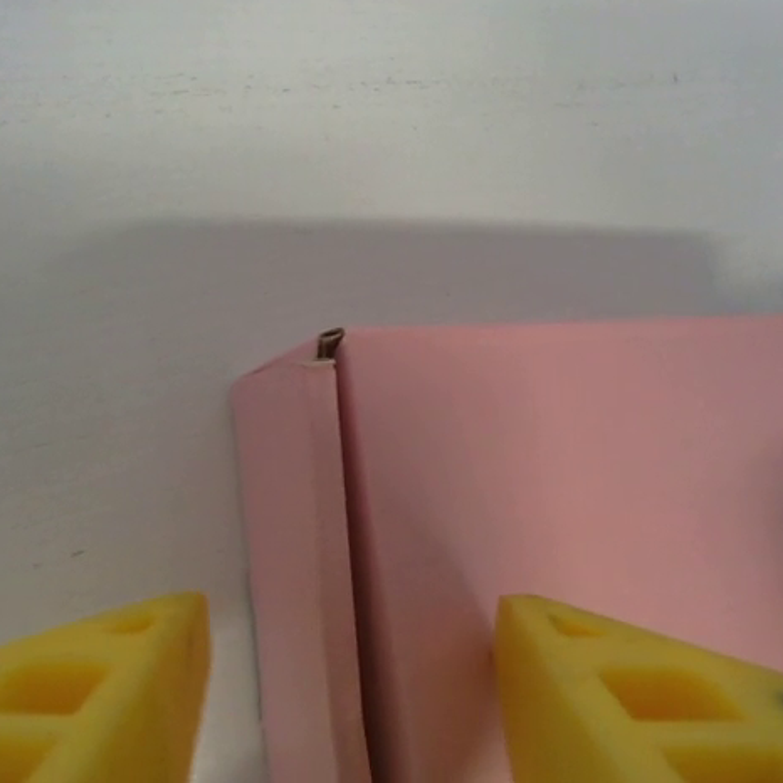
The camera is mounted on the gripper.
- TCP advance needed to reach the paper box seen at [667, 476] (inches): 1.1
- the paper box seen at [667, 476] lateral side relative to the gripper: right
